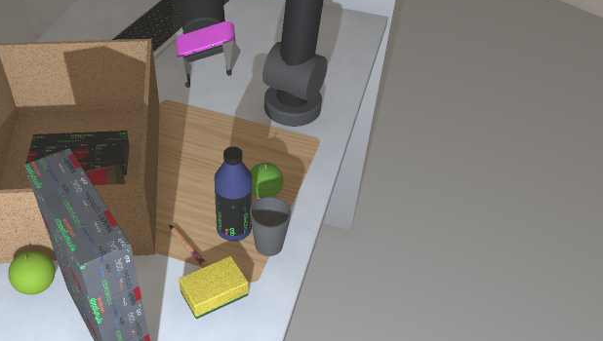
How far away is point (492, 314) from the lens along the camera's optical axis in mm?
2072

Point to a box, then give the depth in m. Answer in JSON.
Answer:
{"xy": [93, 261], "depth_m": 0.721}

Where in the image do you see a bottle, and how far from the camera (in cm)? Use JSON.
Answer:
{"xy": [233, 197], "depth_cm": 103.6}

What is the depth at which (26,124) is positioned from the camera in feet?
4.236

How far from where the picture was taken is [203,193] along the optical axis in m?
1.192

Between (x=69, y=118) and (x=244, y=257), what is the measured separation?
51.3cm

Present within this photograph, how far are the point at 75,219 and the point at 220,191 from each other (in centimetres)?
31.0

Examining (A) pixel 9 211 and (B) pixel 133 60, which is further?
(B) pixel 133 60

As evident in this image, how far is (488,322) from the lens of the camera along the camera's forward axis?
2.050 metres

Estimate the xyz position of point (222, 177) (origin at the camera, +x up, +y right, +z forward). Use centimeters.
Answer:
(-1.2, -12.7, 102.3)

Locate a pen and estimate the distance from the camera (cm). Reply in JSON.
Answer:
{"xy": [188, 246], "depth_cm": 108.7}

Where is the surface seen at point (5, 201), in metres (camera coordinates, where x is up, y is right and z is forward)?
(-0.046, -0.449, 0.947)

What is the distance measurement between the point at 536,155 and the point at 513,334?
87.9 centimetres

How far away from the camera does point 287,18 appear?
122.2 centimetres

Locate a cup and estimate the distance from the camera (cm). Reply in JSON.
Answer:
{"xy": [269, 215], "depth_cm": 110.0}

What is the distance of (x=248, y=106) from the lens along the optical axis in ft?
4.535

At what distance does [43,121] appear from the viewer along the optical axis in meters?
1.301

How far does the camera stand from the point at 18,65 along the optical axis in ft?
4.049

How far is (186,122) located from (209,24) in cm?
35.6
